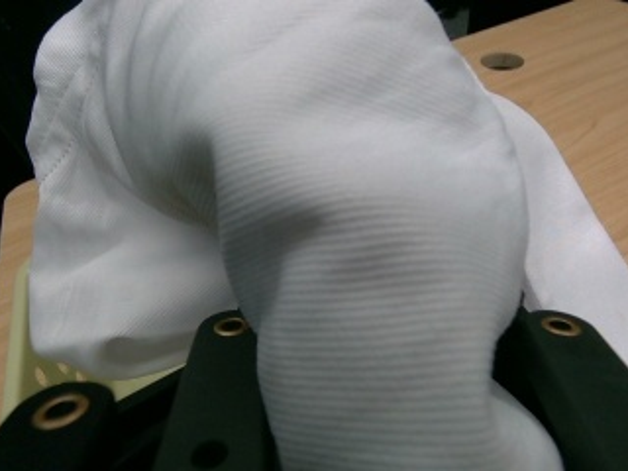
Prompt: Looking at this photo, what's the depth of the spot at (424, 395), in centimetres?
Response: Depth: 5.1 centimetres.

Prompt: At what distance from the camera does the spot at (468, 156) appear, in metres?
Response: It's 0.065 metres away.

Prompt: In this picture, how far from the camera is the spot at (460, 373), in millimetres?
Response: Maybe 51 millimetres.

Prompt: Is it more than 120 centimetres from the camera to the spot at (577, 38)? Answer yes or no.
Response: No.

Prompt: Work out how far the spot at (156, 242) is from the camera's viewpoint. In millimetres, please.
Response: Roughly 103 millimetres from the viewpoint.

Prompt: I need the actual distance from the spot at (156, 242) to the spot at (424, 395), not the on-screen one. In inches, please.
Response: Estimated: 3.0 inches.

